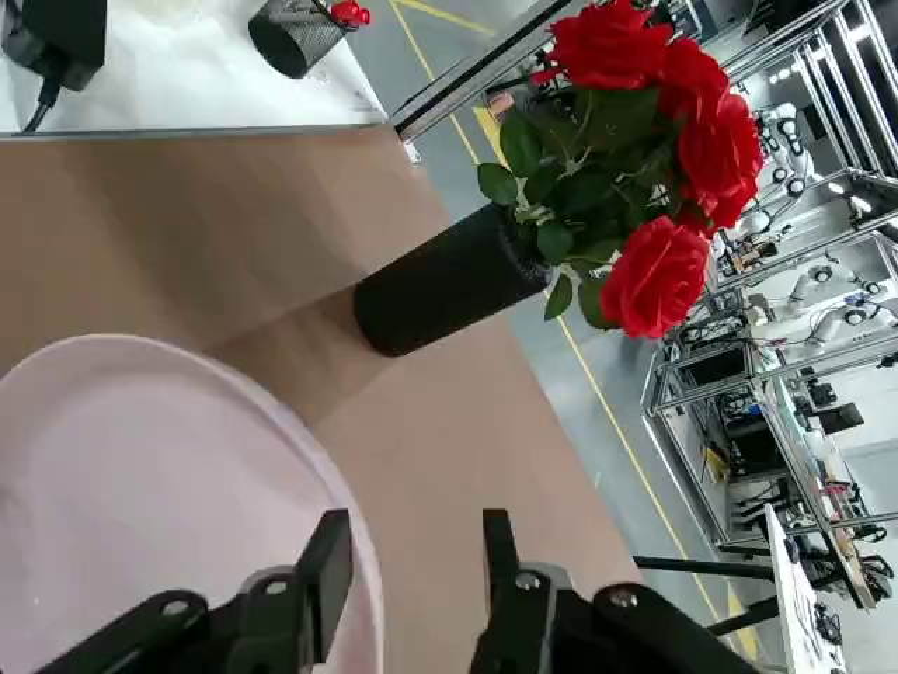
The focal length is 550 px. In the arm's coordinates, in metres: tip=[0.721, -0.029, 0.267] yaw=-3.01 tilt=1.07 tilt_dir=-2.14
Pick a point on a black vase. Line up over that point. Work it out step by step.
Black vase: pixel (474, 270)
Going straight down, the gripper lands at: (71, 621)
Offset right in the picture ≈ 0.178 m
Offset up in the picture ≈ 0.291 m
Picture right, in the arm's axes = (cos(yaw), sin(yaw)) = (cos(-3.01), sin(-3.01)) = (-0.991, -0.131)
Picture up, in the arm's axes = (-sin(yaw), cos(yaw)) = (0.131, -0.991)
Move = offset right × picture right + offset up × picture up = 0.178 × (-0.991, -0.131) + 0.291 × (0.131, -0.991) = (-0.138, -0.312) m
Goal = tip + move = (0.721, -0.029) + (-0.138, -0.312) = (0.583, -0.341) m
Length of the move = √((-0.138)² + (-0.312)²) = 0.341 m
Lined up already (within 0.02 m)? 0.341 ≥ 0.02, so no
